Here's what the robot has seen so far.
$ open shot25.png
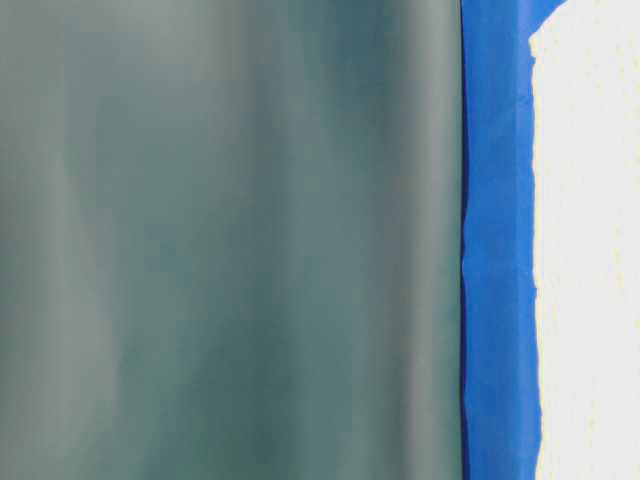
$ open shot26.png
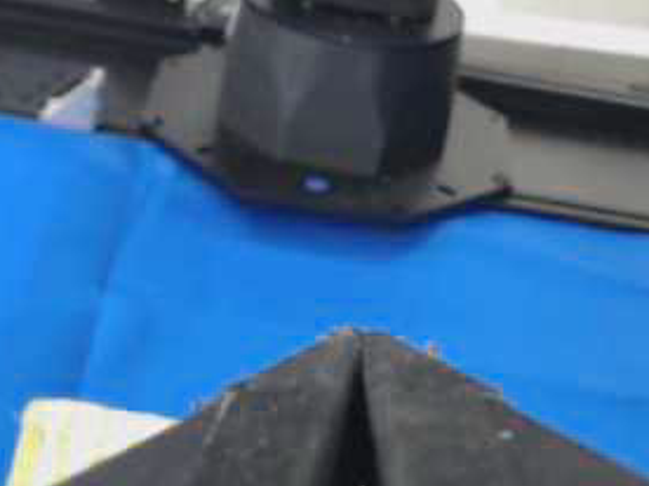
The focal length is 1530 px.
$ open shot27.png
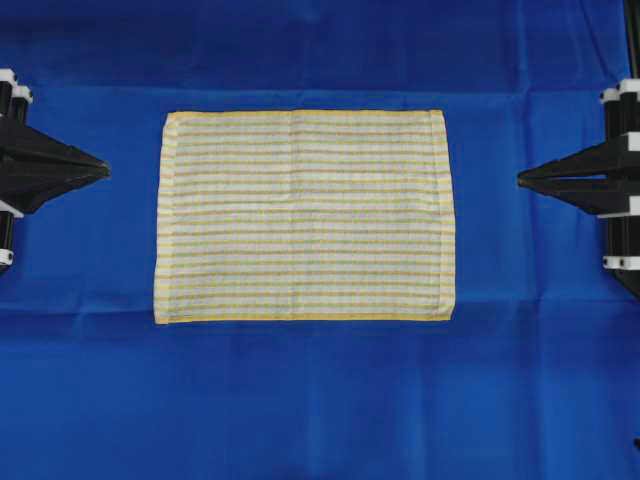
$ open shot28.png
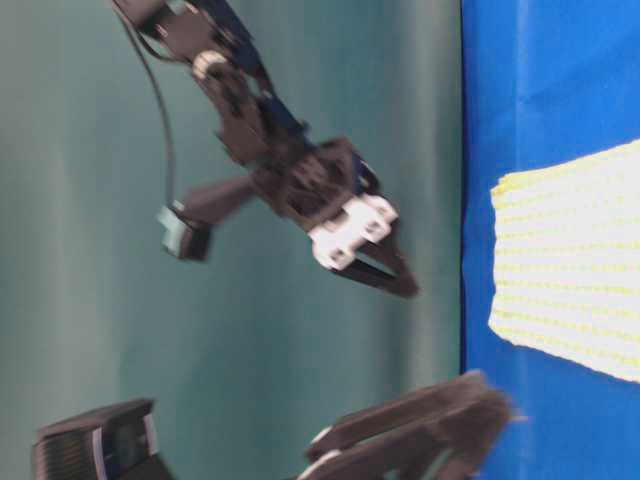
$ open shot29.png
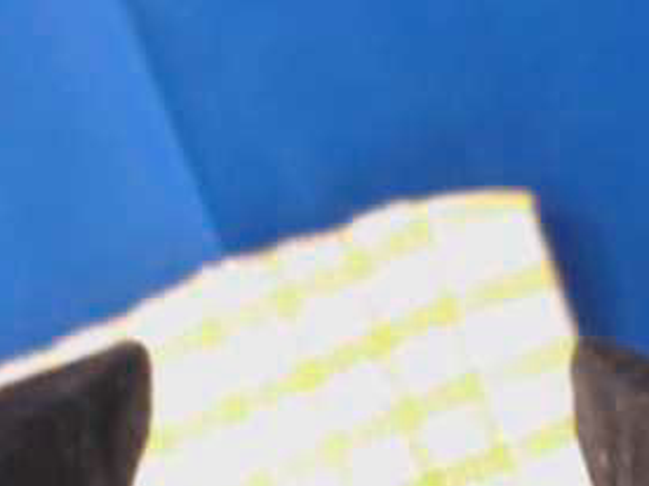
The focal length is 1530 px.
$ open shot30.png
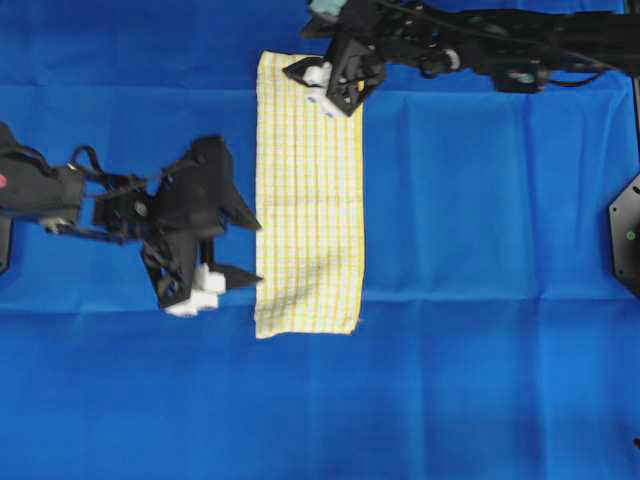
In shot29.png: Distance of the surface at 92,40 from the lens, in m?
0.287 m
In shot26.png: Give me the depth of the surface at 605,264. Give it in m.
0.748 m
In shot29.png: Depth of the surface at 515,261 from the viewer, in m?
0.267 m
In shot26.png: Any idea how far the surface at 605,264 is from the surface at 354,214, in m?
0.128 m
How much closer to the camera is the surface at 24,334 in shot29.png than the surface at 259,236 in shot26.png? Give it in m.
0.459 m
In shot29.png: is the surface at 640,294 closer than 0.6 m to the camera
yes
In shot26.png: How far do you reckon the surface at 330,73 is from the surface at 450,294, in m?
0.118 m
